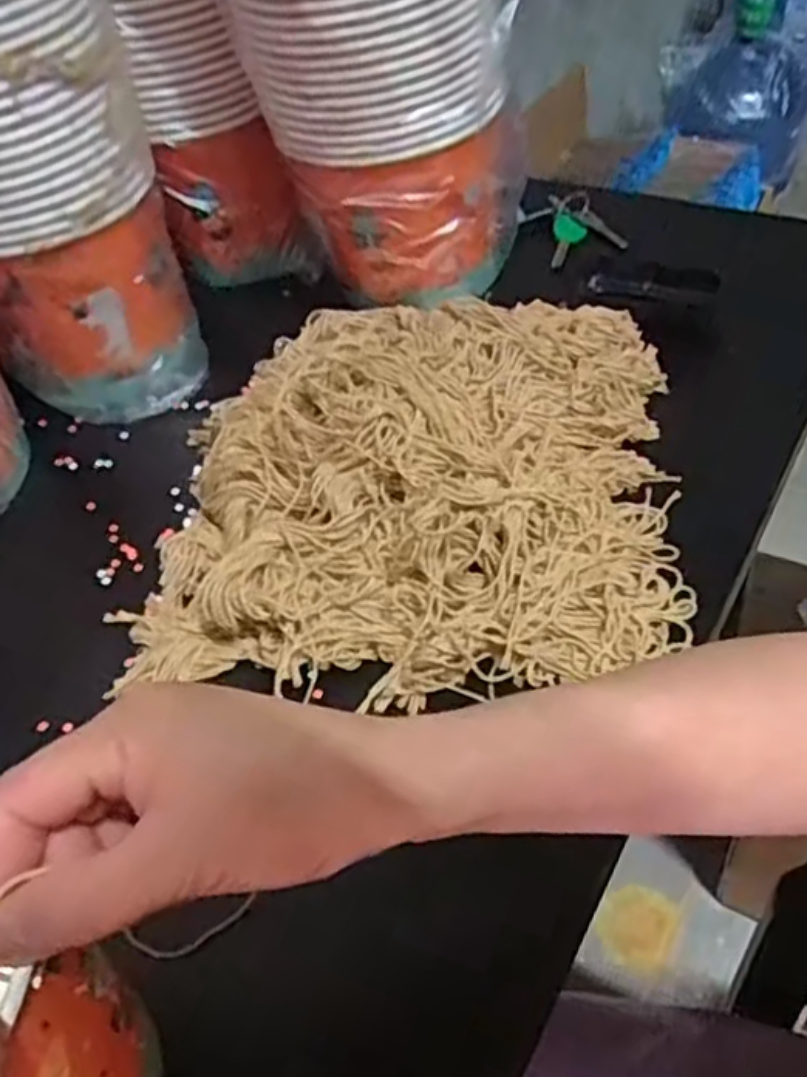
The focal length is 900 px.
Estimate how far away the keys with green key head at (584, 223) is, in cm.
74.6
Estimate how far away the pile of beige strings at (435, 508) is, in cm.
53.9
